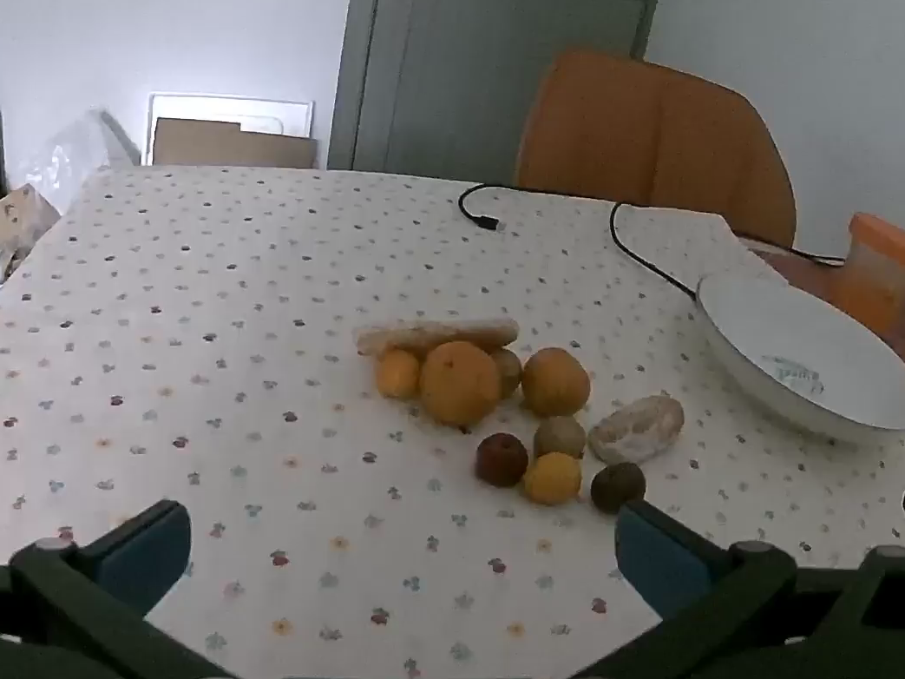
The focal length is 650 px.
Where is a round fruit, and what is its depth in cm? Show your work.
Location: (554, 379)
Opposite edges: (521, 382), (589, 382)
Size in the image = 589 - 521 = 68 px
True size ≈ 3.7 cm
Depth = focal length * true size / size in the image = 650 * 3.7 / 68 = 35.4 cm
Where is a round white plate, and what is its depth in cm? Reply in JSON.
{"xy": [810, 363], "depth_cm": 44.8}
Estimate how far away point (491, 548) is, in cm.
26.4
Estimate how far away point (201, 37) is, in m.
1.529
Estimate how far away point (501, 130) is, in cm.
180.1
